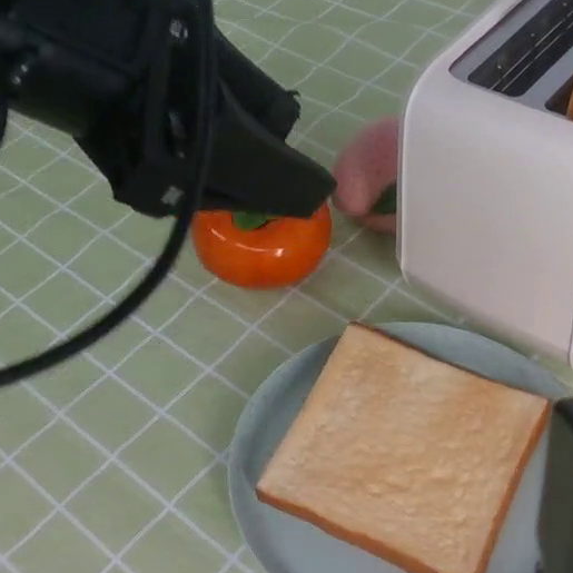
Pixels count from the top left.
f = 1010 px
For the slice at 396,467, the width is 0.115 meters.
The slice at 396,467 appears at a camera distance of 0.504 meters.
